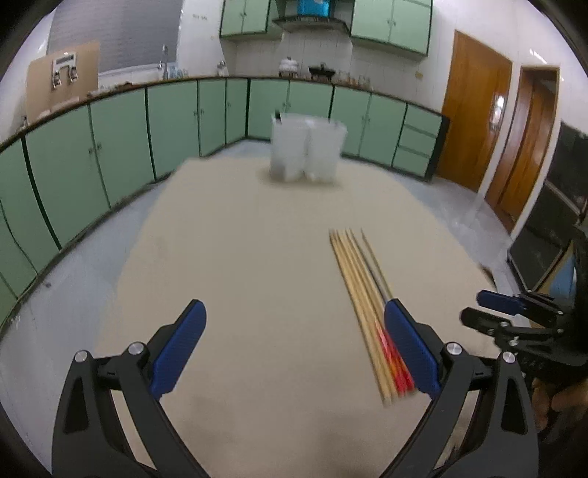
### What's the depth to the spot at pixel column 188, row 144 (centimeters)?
Around 156.0 cm

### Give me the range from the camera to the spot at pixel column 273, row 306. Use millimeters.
Around 228 mm

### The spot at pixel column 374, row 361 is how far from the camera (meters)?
Around 0.186 m

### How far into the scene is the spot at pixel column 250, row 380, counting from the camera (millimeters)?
Around 165 mm

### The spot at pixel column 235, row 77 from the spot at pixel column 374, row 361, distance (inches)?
Around 96.0 in

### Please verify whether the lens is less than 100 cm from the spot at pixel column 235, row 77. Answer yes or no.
No

